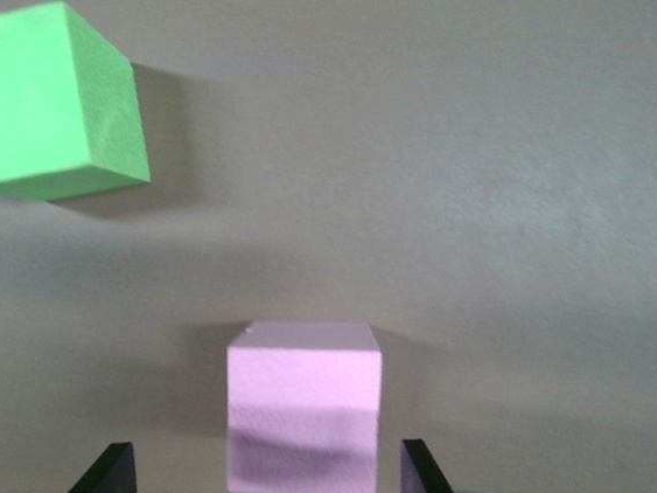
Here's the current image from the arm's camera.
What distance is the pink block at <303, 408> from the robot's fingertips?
2 cm
